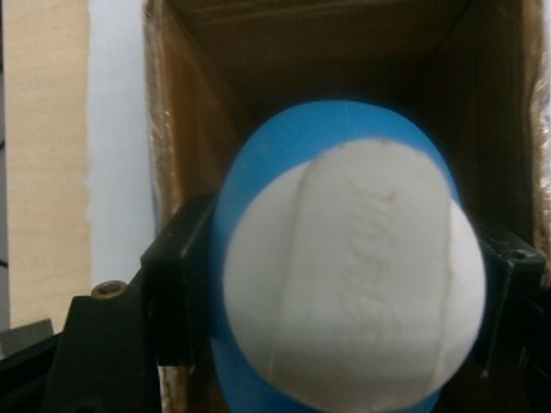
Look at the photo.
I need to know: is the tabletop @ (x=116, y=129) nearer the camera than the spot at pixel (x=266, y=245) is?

no

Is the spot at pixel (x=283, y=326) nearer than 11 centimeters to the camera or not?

yes

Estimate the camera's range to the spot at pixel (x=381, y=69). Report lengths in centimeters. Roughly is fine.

about 16 centimeters

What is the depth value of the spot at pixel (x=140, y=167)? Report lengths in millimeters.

about 282 millimeters

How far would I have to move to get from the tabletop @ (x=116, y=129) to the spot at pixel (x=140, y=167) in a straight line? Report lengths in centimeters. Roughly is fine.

about 4 centimeters

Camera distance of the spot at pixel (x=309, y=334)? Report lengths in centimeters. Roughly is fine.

about 6 centimeters

